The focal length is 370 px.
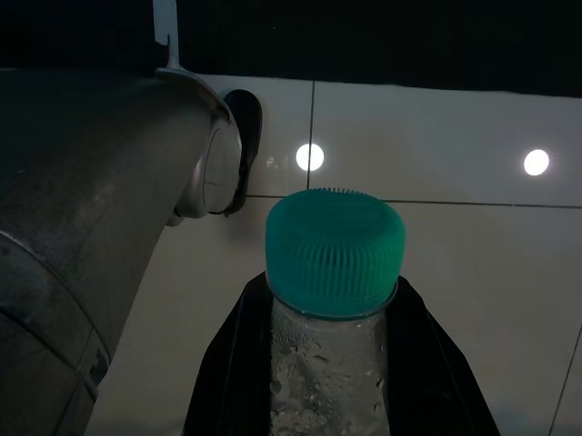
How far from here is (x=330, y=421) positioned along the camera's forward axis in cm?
7.9

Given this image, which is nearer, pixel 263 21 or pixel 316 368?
pixel 316 368

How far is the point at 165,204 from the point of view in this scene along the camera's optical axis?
0.479 ft

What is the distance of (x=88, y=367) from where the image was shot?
0.344 ft

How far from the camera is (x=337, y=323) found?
7.3 cm

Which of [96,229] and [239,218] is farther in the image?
[239,218]

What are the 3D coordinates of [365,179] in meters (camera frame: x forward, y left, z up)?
(0.585, -0.117, 0.054)

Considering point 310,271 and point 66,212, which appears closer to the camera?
point 310,271

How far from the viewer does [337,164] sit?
22.81 inches

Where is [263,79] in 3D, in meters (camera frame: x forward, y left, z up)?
(0.547, 0.042, 0.199)

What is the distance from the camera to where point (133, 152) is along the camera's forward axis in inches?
4.94

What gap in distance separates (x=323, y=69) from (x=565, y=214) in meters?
0.473

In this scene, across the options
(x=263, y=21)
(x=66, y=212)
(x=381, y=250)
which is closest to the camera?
(x=381, y=250)

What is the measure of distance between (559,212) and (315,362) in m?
0.702

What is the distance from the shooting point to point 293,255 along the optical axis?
0.232 ft

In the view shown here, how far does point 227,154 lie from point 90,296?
0.583 ft

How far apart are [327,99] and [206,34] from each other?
7.75 inches

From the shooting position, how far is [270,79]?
547mm

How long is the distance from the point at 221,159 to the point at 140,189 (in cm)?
12.4

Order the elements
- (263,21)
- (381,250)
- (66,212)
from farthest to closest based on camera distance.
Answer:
(263,21), (66,212), (381,250)

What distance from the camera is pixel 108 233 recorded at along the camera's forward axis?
107 mm

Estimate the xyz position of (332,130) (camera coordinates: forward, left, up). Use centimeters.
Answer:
(56.7, -6.3, 12.8)
